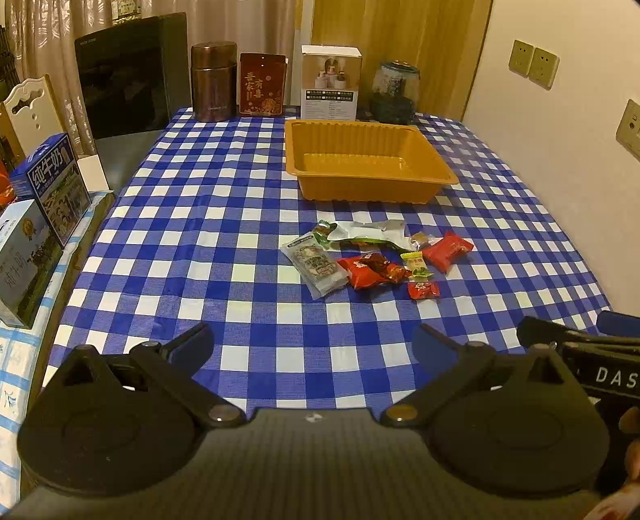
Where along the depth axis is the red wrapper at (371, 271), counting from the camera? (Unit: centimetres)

34.7 cm

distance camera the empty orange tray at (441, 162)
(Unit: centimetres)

47.9 cm

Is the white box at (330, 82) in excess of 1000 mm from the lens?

no

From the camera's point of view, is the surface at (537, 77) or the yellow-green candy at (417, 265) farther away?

the surface at (537, 77)

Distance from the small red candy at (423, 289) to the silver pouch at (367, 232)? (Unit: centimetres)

11.0 cm

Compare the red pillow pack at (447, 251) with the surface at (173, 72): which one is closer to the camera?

the red pillow pack at (447, 251)

